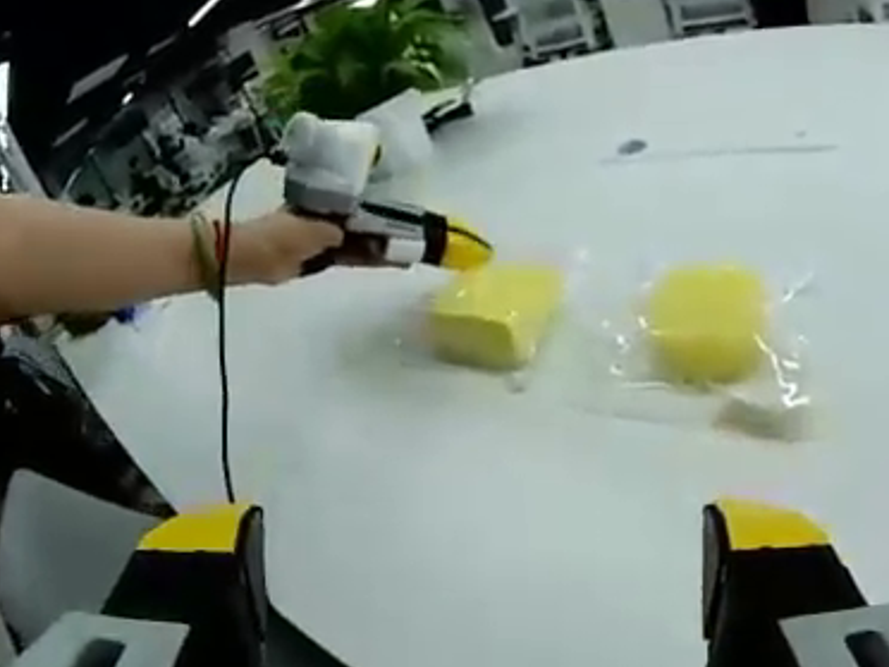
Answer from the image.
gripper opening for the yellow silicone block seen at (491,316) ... 9.1 cm
